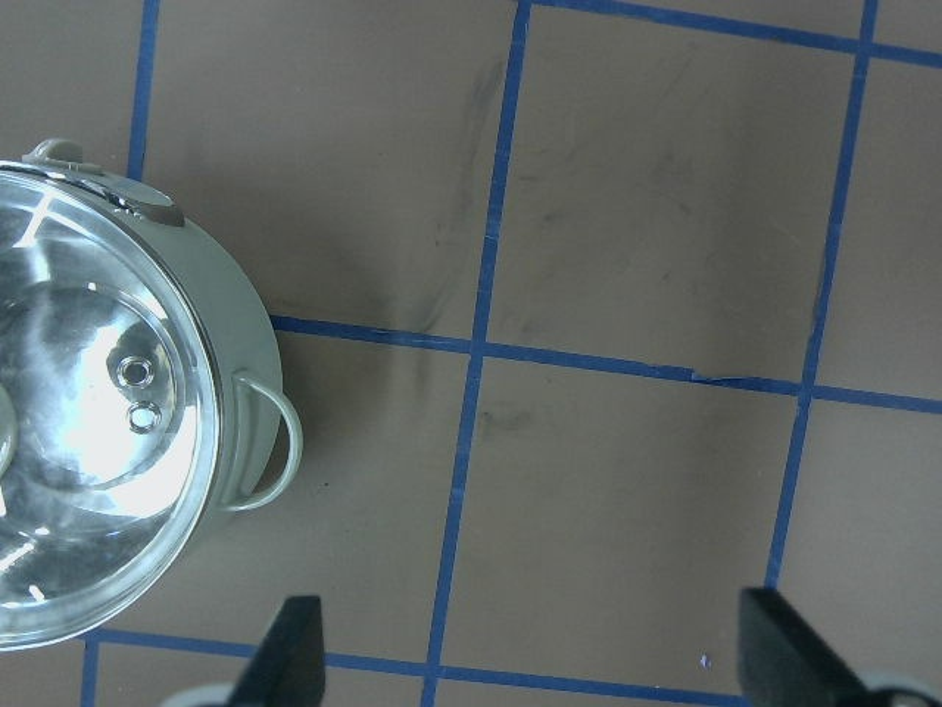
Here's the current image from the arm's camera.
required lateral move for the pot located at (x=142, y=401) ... left
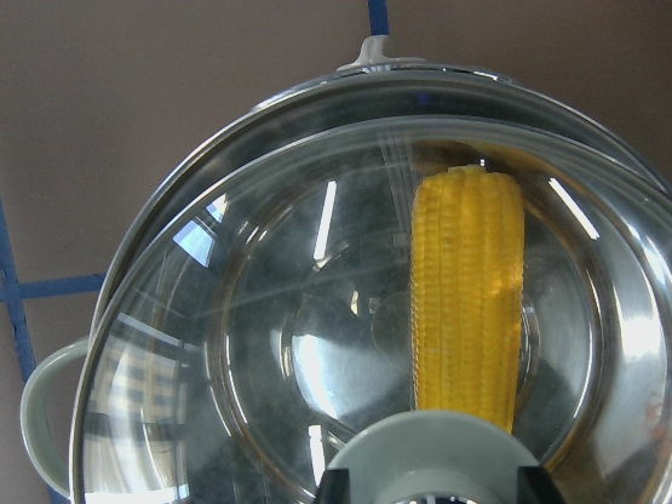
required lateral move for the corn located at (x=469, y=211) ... right
